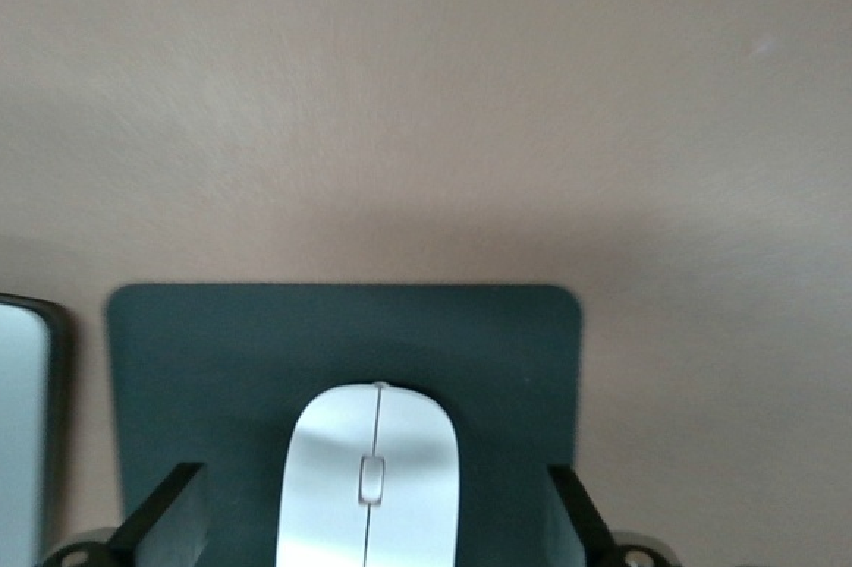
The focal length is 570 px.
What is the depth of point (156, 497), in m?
0.129
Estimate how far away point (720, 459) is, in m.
0.204
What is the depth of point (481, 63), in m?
0.184
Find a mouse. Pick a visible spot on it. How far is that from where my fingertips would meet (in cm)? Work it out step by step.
Where the fingertips would meet: pixel (375, 496), depth ~ 16.4 cm
Mouse: pixel (371, 459), depth ~ 18.6 cm
Ahead = object depth - fingertip depth = 18.6 - 16.4 = 2.2 cm
Right of the fingertips ~ -0.2 cm
Down from the fingertips ~ -0.4 cm
Straight-line distance = sqrt(ahead**2 + right**2 + down**2) = sqrt(2.2**2 + (-0.2)**2 + (-0.4)**2) = 2.2 cm
